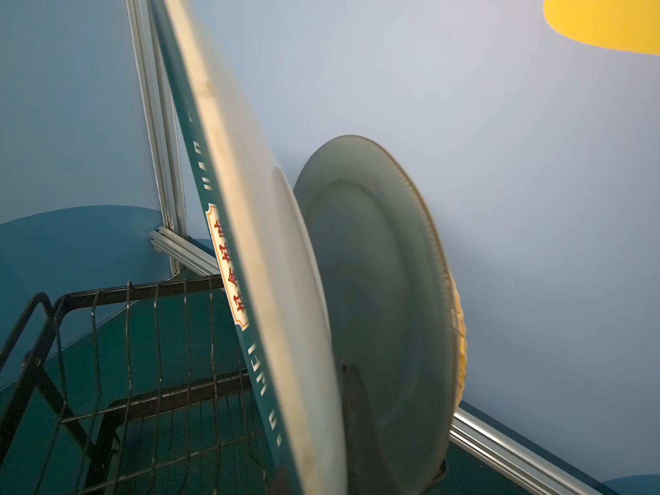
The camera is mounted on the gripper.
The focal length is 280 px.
spatial distance point [53, 261] to point [450, 125] (m) = 0.587
point [450, 125] depth estimate (m) = 0.282
viewer distance to point [53, 261] (m) = 0.422
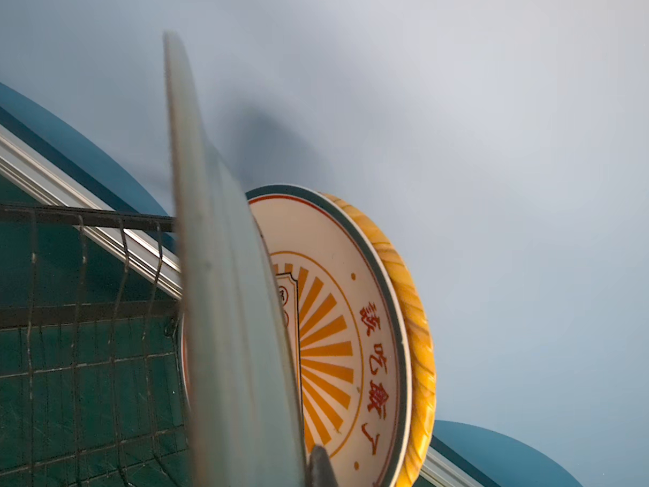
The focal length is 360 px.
spatial distance point [425, 50] to point [476, 35] (m) = 0.027
point [632, 437] depth estimate (m) = 0.437
viewer distance to point [469, 331] (m) = 0.391
